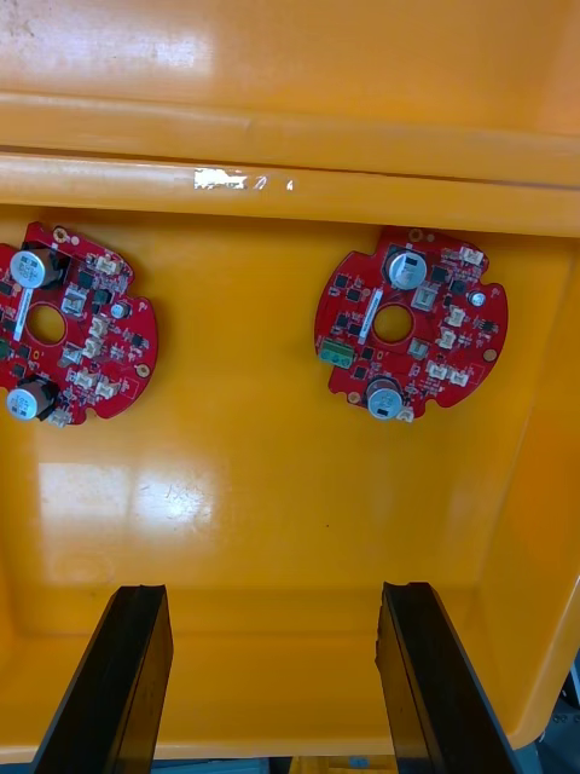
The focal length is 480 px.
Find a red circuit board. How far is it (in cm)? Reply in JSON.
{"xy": [440, 360], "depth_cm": 23.3}
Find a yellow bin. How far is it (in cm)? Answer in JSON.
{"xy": [232, 171], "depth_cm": 14.9}
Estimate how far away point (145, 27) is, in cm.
18.6
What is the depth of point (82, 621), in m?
0.307
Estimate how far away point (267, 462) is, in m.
0.265
